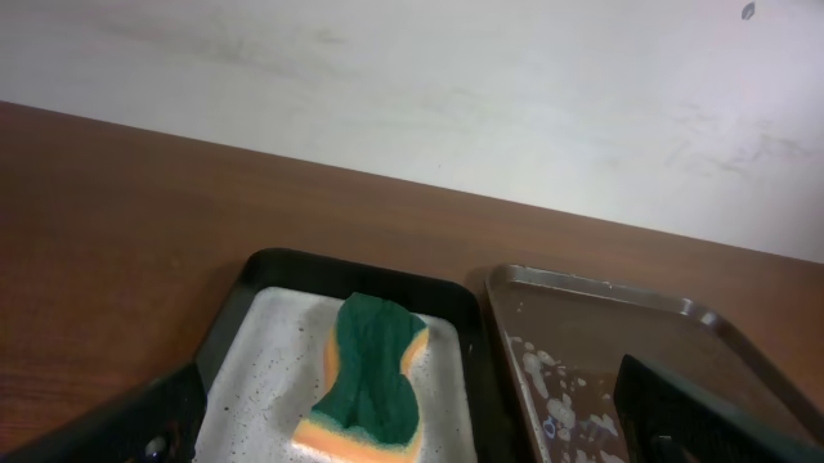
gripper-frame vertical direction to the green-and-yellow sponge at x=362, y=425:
down
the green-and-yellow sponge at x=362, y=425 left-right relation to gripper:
left
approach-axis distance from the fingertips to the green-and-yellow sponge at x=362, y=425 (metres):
0.09
